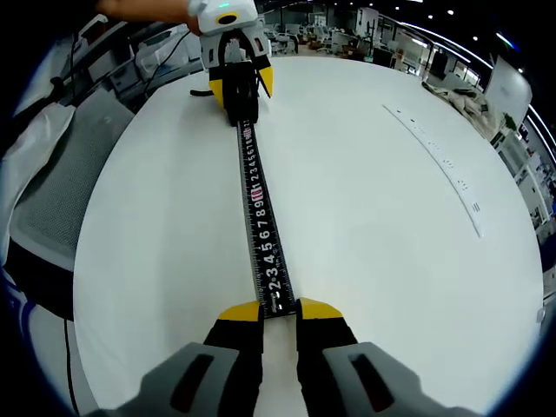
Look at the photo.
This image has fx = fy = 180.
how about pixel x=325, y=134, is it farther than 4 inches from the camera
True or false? true
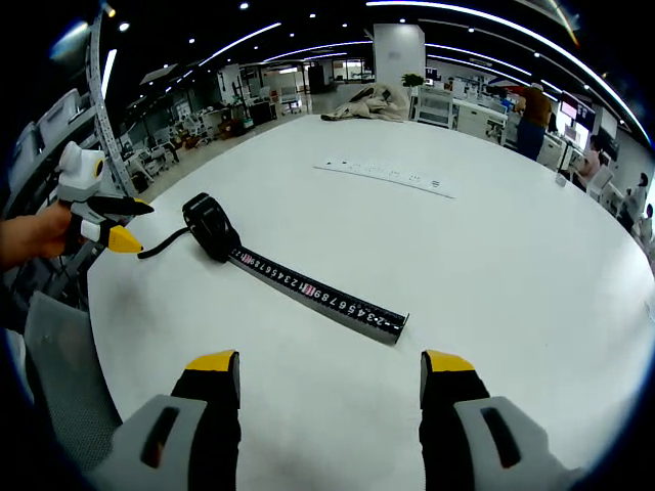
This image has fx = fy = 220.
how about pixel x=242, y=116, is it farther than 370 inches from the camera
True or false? false
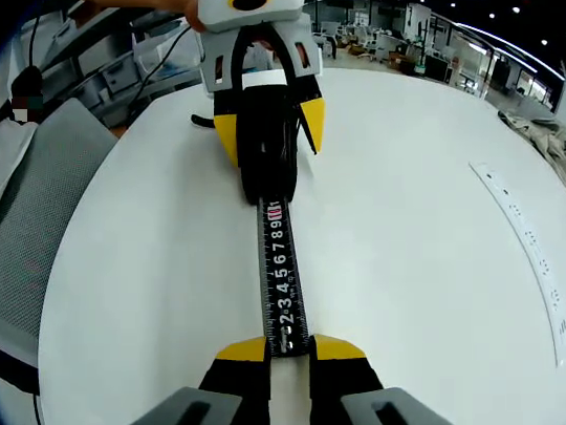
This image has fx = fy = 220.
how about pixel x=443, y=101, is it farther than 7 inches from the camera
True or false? true
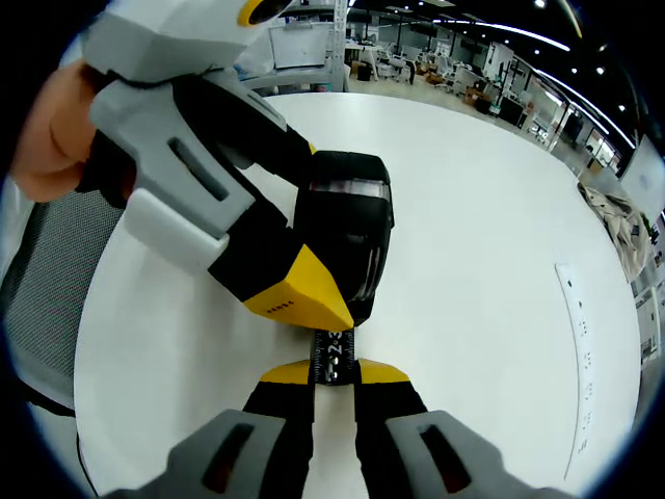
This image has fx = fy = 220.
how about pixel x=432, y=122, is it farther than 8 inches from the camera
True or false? true
